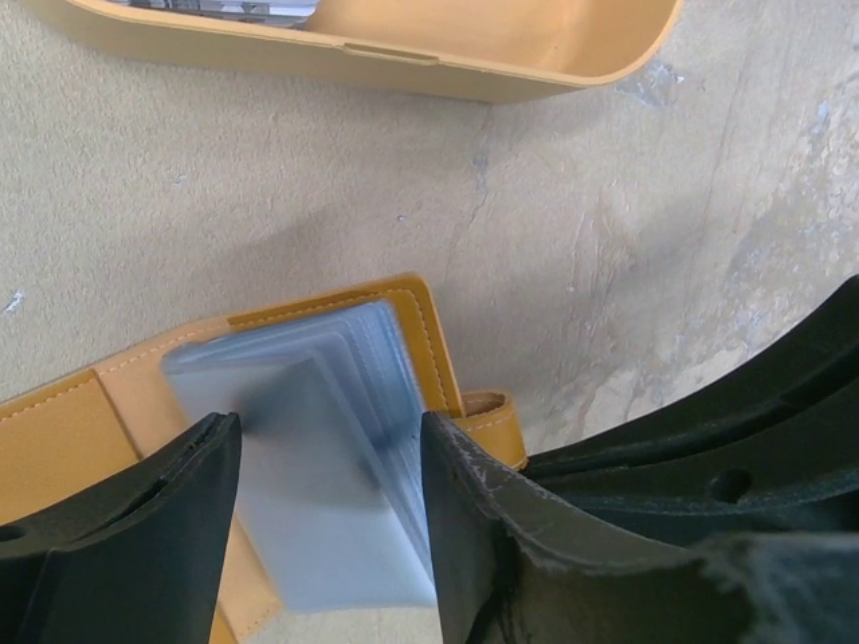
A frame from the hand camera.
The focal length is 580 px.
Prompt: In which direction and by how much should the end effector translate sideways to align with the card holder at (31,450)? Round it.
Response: left: 3 inches

